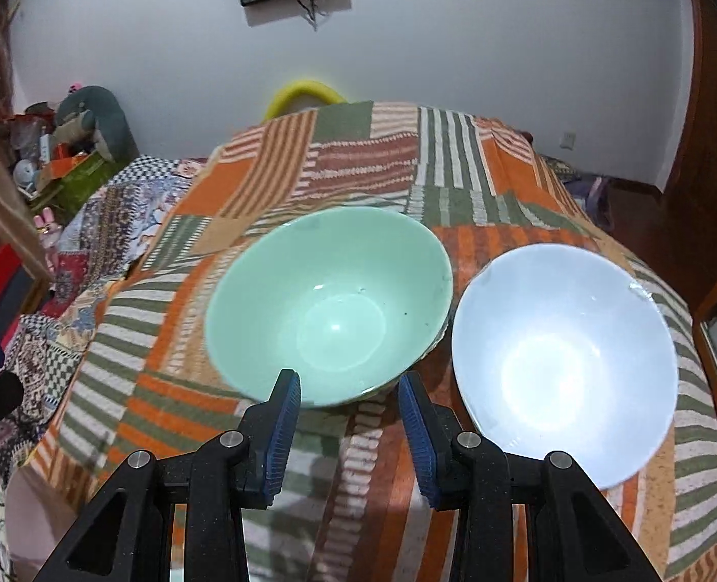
Where in the image do you see the white bowl, and how far from the camera (in inches)? Answer in JSON. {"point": [564, 358], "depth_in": 6.7}
What's the spatial distance between pixel (176, 537) and pixel (136, 384), in inches? Answer in JSON. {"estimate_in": 5.6}
For the log: distance between the mint-green bowl located at (330, 307) and pixel (327, 339), in inches? Answer in JSON. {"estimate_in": 1.0}
